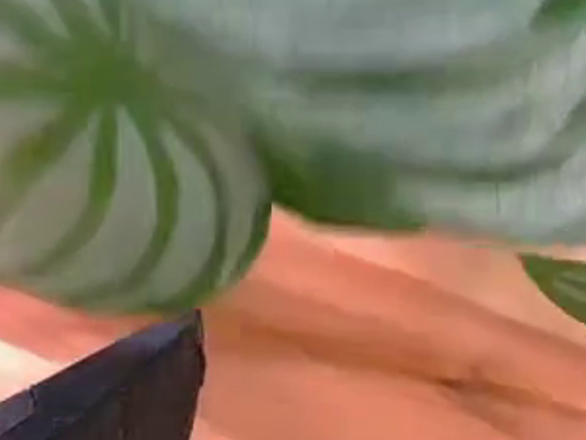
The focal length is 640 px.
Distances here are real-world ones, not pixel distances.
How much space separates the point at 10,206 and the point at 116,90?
0.083 ft

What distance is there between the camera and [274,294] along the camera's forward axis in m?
0.136

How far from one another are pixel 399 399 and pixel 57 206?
0.075 m

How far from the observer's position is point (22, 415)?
0.233ft

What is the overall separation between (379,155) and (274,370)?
0.222 ft

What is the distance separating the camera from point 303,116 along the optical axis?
0.243 ft

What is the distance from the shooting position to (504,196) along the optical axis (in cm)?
7.3

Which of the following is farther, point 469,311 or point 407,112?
point 469,311

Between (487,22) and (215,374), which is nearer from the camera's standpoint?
(487,22)

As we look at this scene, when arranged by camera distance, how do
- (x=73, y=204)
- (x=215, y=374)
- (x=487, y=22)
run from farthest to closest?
(x=215, y=374), (x=73, y=204), (x=487, y=22)

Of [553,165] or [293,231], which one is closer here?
[553,165]

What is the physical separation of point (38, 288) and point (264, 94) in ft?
0.162

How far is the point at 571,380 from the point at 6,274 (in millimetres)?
110

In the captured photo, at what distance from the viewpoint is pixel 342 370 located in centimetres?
12.9

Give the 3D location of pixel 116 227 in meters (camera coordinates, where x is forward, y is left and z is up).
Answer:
(0.090, 0.024, -0.001)

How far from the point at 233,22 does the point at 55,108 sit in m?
0.027

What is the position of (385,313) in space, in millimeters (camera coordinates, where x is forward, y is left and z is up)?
(135, -20, -20)

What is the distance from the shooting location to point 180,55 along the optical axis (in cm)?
7.5

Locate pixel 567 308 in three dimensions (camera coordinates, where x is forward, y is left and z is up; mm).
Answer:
(110, -49, -16)

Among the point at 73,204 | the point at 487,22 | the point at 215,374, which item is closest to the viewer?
the point at 487,22

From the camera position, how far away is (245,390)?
4.96 inches

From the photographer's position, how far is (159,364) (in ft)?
0.289

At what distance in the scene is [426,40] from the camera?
68 mm
